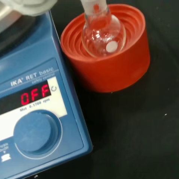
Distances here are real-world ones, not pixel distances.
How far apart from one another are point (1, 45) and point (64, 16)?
0.538 ft

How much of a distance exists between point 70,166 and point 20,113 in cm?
6.6

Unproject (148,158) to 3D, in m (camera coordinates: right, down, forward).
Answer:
(0.050, 0.058, 0.192)

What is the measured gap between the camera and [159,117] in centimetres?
21.3

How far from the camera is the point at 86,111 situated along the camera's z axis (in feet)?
0.796

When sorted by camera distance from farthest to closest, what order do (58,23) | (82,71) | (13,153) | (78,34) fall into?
1. (58,23)
2. (78,34)
3. (82,71)
4. (13,153)

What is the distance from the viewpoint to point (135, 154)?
0.198 metres

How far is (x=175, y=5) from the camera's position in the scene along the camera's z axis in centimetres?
31.2

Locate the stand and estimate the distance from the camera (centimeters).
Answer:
(108,63), 21.7 centimeters

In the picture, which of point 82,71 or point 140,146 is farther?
point 82,71

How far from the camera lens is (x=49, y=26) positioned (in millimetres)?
256

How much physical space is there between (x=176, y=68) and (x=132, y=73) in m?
0.050

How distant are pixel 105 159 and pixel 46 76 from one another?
0.092 m

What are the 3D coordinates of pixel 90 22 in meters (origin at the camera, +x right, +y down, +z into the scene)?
(0.001, -0.067, 0.226)

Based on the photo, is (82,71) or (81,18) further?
(81,18)

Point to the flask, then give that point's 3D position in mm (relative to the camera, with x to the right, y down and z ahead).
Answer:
[103,32], at (14, -58, 230)

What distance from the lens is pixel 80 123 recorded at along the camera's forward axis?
0.189m

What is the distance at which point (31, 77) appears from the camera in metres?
0.216

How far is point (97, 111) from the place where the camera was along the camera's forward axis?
9.36 inches
